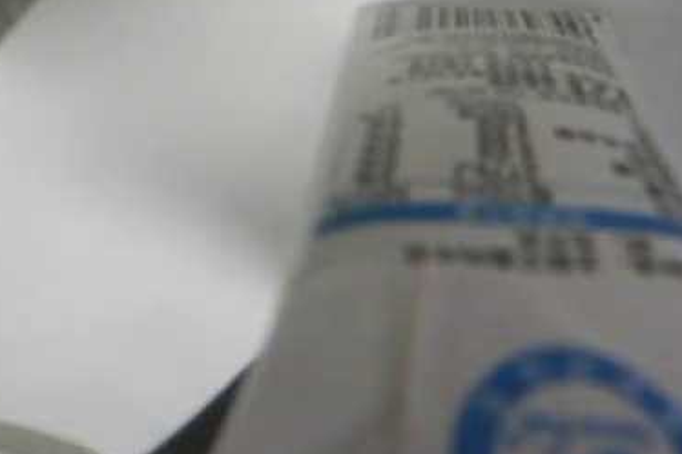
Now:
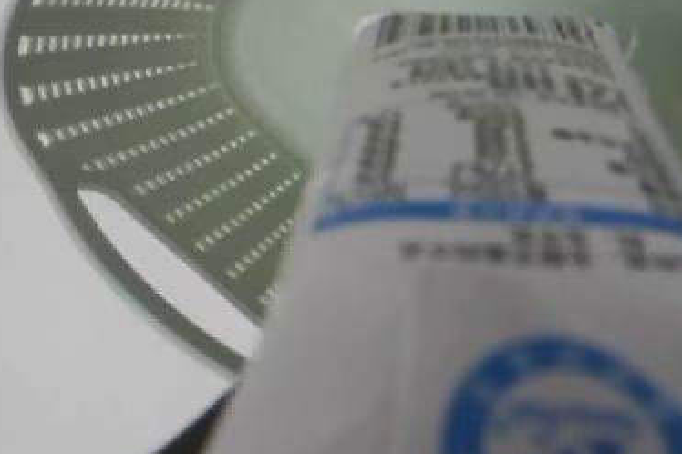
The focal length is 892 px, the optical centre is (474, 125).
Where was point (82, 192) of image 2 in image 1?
out of view
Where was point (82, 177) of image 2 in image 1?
out of view
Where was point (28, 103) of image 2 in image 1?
out of view
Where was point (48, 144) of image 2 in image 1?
out of view
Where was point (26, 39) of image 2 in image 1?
out of view
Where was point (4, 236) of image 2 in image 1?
out of view
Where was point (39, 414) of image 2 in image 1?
out of view
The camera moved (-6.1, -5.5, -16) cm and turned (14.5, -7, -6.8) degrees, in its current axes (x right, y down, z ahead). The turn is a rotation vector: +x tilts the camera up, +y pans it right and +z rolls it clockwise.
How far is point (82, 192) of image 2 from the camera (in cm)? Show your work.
Same point in image 1: out of view, so can't triangulate
Depth by eye ≈ 22.4 cm
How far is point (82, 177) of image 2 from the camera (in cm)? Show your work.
Same point in image 1: out of view, so can't triangulate
Depth by eye ≈ 22.5 cm
